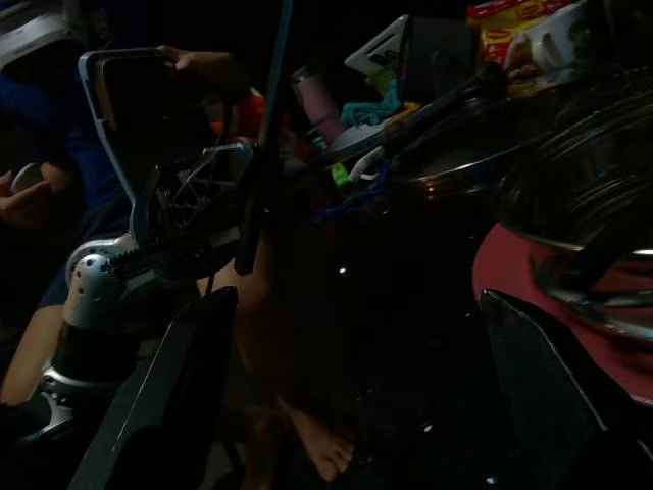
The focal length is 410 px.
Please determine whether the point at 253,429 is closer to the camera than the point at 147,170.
no
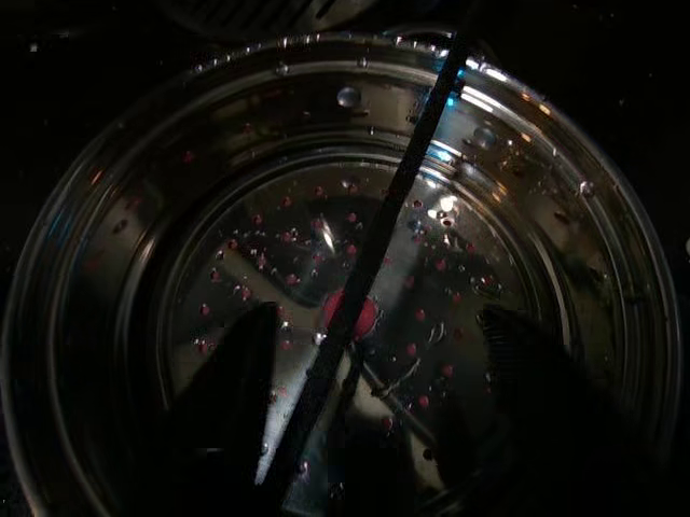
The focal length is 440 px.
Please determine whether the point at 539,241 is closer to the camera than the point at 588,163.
no
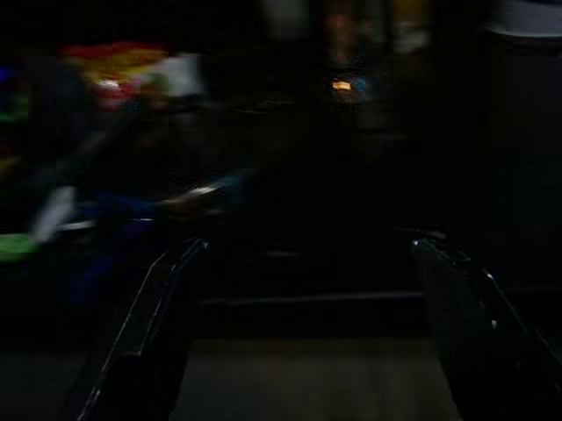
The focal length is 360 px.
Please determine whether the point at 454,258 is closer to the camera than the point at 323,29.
yes
